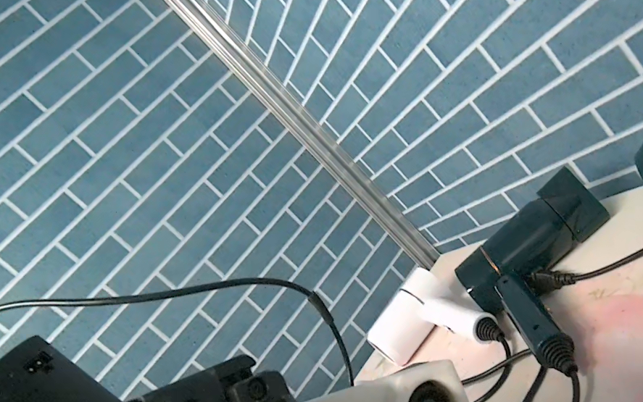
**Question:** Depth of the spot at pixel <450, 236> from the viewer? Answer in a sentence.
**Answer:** From the viewpoint of this photo, the spot at pixel <450, 236> is 81.3 cm away.

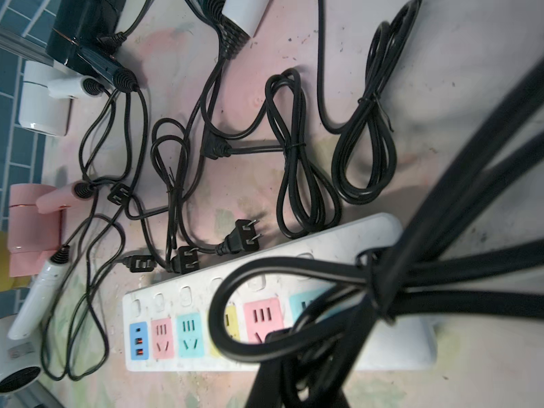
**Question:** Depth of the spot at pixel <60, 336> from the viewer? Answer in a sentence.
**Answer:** From the viewpoint of this photo, the spot at pixel <60, 336> is 44.0 cm away.

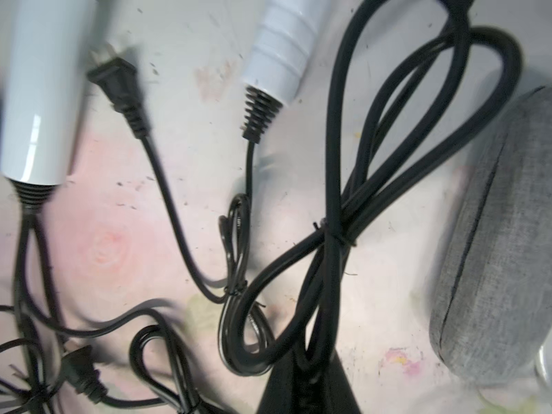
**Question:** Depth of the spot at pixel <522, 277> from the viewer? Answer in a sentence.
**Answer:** From the viewpoint of this photo, the spot at pixel <522, 277> is 10.6 cm away.

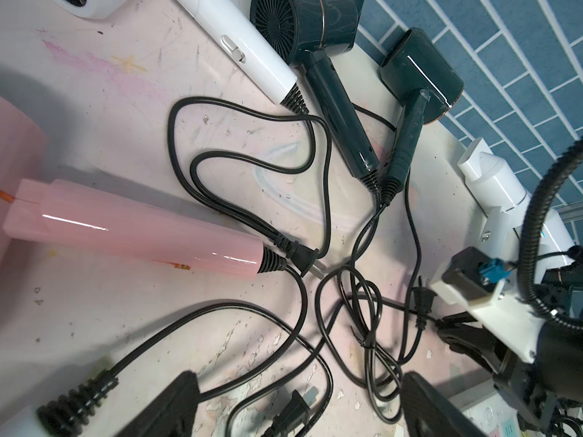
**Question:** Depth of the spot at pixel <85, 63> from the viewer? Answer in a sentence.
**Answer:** From the viewpoint of this photo, the spot at pixel <85, 63> is 18.8 cm away.

